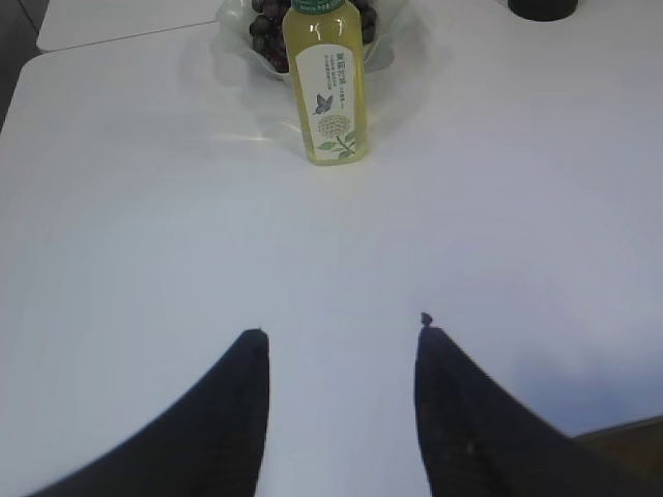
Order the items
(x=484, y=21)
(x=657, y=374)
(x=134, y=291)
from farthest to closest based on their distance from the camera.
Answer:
(x=484, y=21) → (x=134, y=291) → (x=657, y=374)

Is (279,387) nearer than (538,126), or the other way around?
(279,387)

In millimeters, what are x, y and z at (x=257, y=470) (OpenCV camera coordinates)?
(-16, 50, 107)

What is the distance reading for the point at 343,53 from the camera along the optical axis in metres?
0.389

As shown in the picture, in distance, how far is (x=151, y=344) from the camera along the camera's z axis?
0.387 m

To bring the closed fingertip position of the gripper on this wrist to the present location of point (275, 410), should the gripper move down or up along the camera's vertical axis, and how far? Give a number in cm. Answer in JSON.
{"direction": "down", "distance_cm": 9.0}

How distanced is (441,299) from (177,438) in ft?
1.076

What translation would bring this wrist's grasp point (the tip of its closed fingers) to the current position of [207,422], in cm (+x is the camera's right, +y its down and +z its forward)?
(-2.2, -0.2, -4.1)

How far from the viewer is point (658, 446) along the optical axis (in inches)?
12.08

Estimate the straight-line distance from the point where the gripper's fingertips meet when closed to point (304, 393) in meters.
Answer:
0.245

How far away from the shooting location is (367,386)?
350mm

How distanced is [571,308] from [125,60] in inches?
22.26

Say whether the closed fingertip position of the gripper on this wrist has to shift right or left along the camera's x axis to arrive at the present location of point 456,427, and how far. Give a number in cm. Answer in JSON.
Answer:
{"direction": "right", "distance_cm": 1.9}

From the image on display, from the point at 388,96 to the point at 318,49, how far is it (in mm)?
168

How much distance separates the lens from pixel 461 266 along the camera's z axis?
0.401m

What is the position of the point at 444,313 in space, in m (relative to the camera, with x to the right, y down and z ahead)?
(0.083, 0.060, 0.378)

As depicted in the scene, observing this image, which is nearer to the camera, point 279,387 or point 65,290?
point 279,387

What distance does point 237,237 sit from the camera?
0.442 meters

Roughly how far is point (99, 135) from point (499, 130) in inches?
16.20

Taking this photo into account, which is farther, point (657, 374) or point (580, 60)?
point (580, 60)

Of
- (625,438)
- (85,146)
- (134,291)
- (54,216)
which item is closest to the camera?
(625,438)

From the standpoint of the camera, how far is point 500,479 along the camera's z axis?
0.211 feet

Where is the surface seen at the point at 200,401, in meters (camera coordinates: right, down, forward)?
(-0.022, 0.028, 0.086)

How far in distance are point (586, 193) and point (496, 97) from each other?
0.143 m

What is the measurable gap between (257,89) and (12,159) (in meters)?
0.265

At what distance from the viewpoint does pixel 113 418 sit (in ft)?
1.165

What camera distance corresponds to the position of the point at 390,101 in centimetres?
53.3
